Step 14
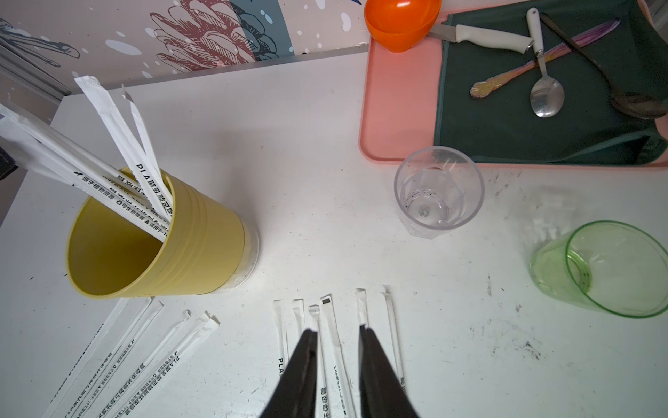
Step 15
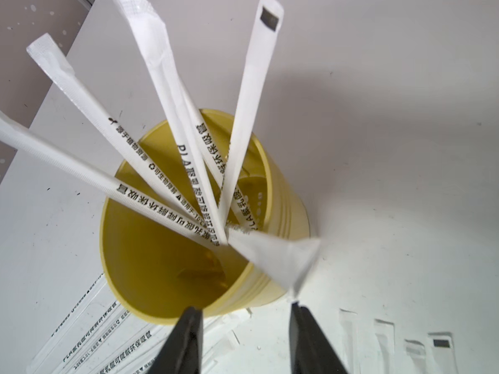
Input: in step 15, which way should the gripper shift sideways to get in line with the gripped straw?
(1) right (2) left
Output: 2
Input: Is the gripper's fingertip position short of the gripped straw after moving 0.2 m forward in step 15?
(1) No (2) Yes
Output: 1
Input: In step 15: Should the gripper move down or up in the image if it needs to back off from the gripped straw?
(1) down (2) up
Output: 1
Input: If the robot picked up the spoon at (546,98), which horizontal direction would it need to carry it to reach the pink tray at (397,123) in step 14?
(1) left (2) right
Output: 1
